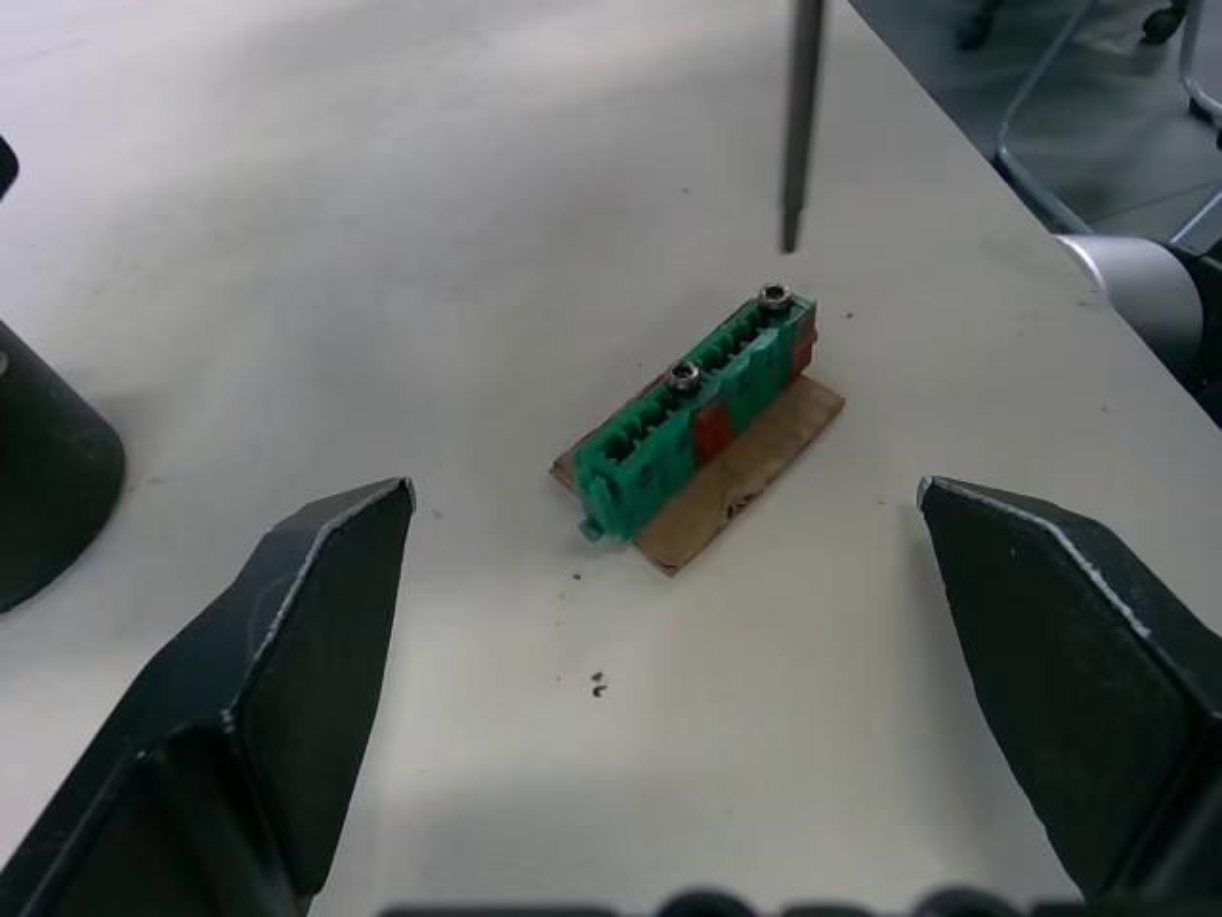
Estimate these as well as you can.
- Tell me the actual length of the small green ridged block. Tell me briefly.
- around 1.9 inches
- I'm wondering how far the cardboard scrap near (722, 488) is from the small green ridged block near (642, 457). Tell me briefly.
- Roughly 0.8 inches.
